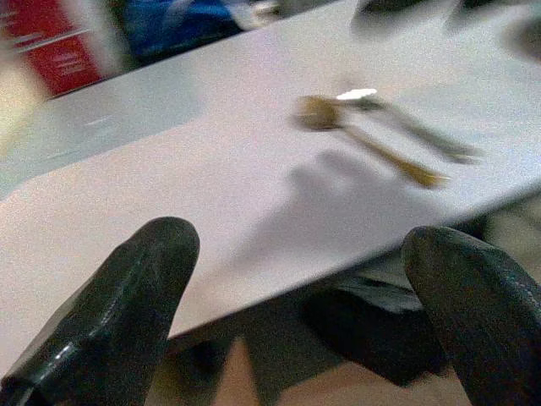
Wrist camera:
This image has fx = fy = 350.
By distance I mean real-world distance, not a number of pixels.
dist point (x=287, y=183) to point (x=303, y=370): 0.714m
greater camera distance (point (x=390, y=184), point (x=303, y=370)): Point (x=303, y=370)
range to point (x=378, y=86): 0.374m
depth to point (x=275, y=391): 0.832m
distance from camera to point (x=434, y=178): 0.247m
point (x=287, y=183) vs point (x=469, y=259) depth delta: 0.212m
